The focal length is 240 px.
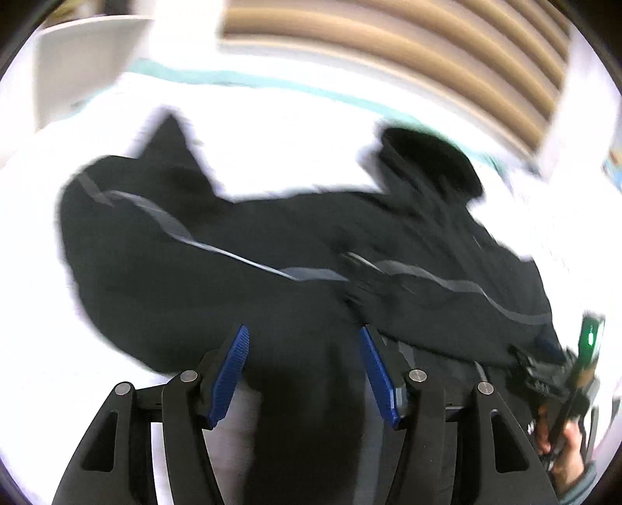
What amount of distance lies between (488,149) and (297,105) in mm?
851

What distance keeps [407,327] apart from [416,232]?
149 mm

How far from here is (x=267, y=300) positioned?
18.5cm

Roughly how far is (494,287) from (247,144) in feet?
1.544

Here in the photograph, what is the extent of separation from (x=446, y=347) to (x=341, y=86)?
2.832 ft

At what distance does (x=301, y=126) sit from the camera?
1.563 ft

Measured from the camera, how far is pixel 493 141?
70.0 centimetres

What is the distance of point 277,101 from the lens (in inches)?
21.03

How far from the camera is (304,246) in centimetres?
23.4

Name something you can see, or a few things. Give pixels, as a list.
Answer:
- jacket (241, 272)

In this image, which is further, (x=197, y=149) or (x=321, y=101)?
(x=321, y=101)

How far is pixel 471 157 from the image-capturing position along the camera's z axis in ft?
2.304

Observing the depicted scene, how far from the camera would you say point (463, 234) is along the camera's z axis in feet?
1.095

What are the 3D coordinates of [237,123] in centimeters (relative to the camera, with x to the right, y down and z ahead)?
(-14.5, -29.2, 42.5)

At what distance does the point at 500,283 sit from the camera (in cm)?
28.3

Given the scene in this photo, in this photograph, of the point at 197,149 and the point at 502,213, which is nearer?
the point at 197,149

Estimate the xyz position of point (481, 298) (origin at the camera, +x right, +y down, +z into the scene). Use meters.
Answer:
(0.226, 0.045, 0.248)

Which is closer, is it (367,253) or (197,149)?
(367,253)
